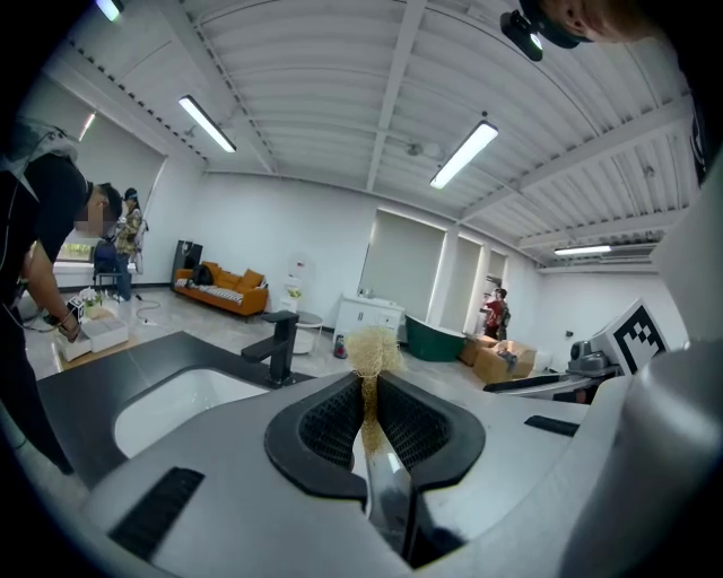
Q: Not the pixel distance, the real one: how far is point (x=381, y=297) from point (x=412, y=193)? Answer in meters.
A: 2.08 meters
Q: Estimate the camera's range to point (x=464, y=150). Answer in meters.
A: 1.28 meters
Q: If I'm looking through this camera, how far away is point (x=412, y=193)? Answer in meters.
A: 2.94 meters
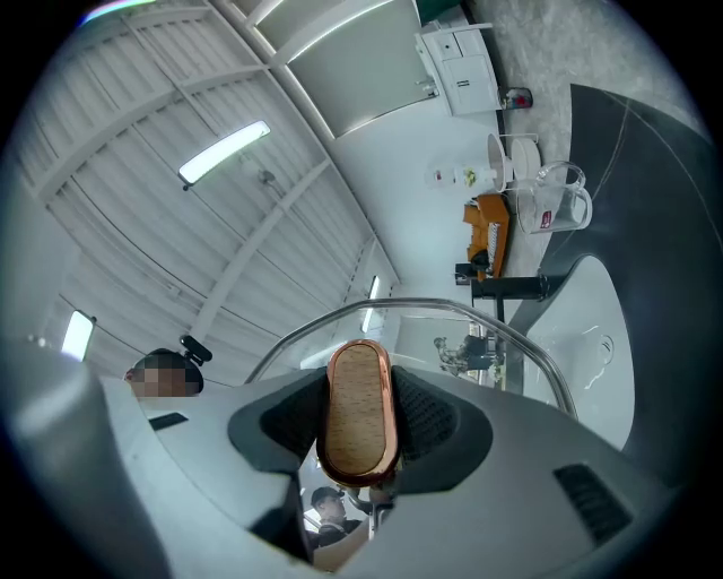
Q: Not the pixel distance, the real one: how far is point (x=212, y=383) from point (x=302, y=308)? Answer in meters.
A: 1.41 meters
Q: Estimate the camera's range to point (x=400, y=239). Answer in meters.
A: 3.80 meters
Q: If I'm looking through this camera, how far away is point (x=296, y=297)? Answer in meters.
A: 2.22 meters
